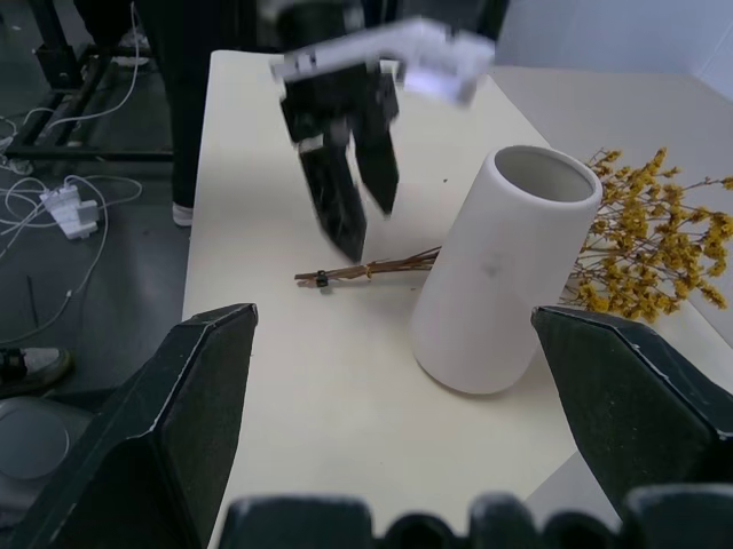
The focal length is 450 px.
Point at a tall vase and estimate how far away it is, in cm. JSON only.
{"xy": [518, 233], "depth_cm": 21.4}
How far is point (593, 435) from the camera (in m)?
0.081
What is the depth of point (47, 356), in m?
1.005
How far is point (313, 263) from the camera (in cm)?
35.3
